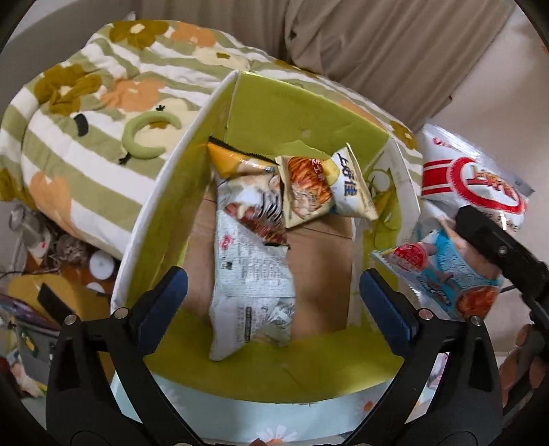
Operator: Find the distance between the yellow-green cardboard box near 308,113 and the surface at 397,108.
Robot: 52.9 in.
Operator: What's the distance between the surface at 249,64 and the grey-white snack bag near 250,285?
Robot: 38.8 in.
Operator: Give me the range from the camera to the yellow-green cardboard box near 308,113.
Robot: 10.6 in.
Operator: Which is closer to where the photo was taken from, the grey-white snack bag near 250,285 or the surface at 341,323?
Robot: The grey-white snack bag near 250,285.
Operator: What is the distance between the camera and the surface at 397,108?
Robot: 46.1 in.
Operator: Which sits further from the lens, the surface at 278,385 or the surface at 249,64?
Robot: The surface at 249,64.
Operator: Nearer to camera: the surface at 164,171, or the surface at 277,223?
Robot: The surface at 164,171.
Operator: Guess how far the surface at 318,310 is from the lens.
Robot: 9.5 in.
